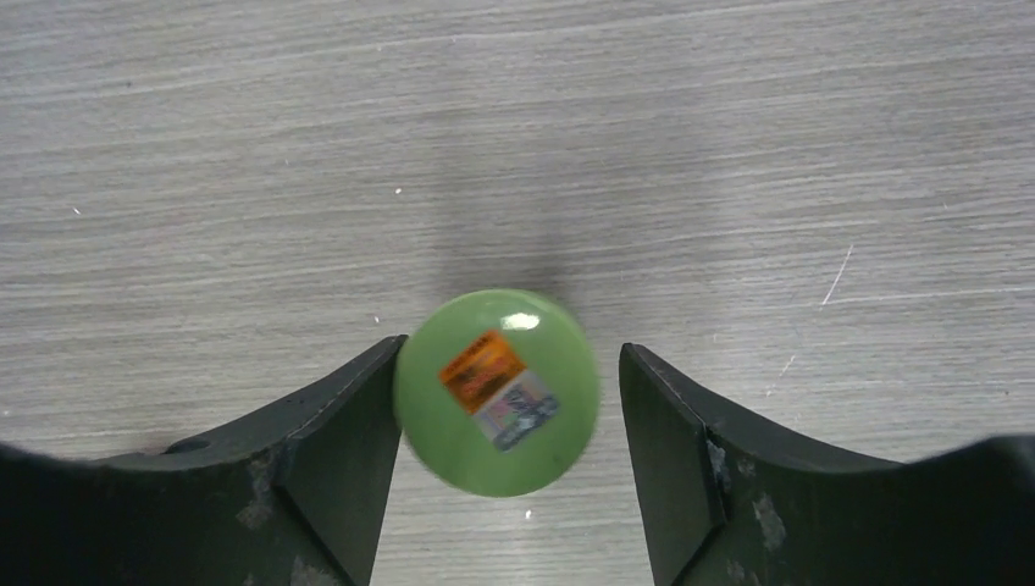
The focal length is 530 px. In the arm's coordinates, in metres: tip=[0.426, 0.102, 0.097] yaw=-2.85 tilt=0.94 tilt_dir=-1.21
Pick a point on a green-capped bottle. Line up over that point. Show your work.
Green-capped bottle: pixel (497, 391)
Spot straight below the gripper: (509, 354)
Offset right in the image ≈ 0.000 m
Offset up in the image ≈ -0.007 m
Image right, in the arm's axes = (cos(yaw), sin(yaw)) = (cos(-2.85), sin(-2.85)) = (-0.958, -0.287)
Image up, in the arm's axes = (-sin(yaw), cos(yaw)) = (0.287, -0.958)
Move = offset right · image right + offset up · image up = 0.000 · (-0.958, -0.287) + (-0.007) · (0.287, -0.958) = (-0.002, 0.007) m
New position = tip + move = (0.426, 0.102) + (-0.002, 0.007) = (0.424, 0.109) m
Length of the move = √((-0.002)² + 0.007²) = 0.007 m
Already lined up (within 0.02 m)? 0.007 < 0.02, so yes
